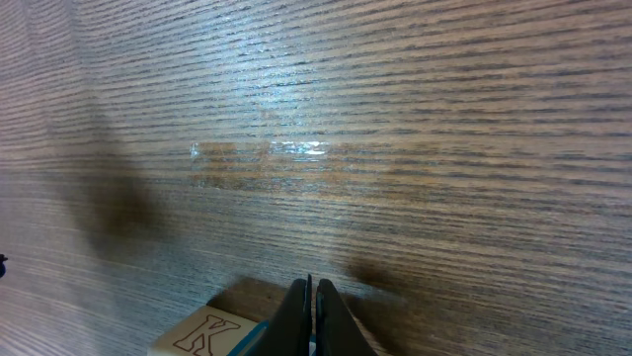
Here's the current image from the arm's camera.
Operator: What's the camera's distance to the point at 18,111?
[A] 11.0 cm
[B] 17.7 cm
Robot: B
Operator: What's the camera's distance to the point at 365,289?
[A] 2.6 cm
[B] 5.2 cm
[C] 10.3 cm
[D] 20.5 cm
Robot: C
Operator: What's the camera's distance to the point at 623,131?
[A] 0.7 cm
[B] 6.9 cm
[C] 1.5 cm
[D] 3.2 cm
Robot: B
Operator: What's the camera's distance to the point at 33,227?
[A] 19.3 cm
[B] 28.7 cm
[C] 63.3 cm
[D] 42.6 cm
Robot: A
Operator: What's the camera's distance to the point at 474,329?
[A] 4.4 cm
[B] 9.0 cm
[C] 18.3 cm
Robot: B
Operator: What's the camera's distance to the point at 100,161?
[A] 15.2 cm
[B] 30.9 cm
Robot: A
